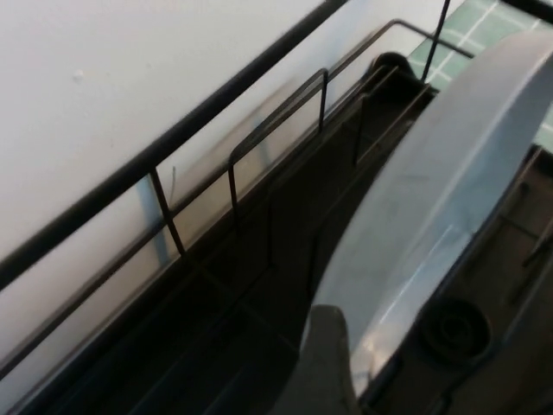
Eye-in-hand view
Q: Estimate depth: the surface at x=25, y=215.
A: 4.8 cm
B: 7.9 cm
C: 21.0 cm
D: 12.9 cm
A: C
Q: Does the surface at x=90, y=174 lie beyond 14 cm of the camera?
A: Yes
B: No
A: A
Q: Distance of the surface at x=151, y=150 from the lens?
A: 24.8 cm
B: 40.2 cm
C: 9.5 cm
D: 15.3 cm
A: A
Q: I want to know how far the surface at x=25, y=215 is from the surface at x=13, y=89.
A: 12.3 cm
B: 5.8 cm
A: B
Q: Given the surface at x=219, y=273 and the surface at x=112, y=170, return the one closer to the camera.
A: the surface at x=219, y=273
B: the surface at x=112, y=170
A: B
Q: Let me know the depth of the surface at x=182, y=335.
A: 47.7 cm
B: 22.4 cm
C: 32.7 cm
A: C
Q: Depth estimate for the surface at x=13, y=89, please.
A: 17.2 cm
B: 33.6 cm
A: A
